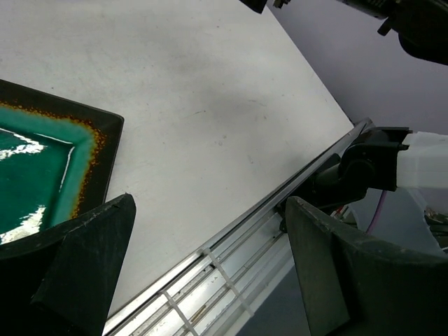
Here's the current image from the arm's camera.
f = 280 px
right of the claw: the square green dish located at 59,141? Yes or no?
No.
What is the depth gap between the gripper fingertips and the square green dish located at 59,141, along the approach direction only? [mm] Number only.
120
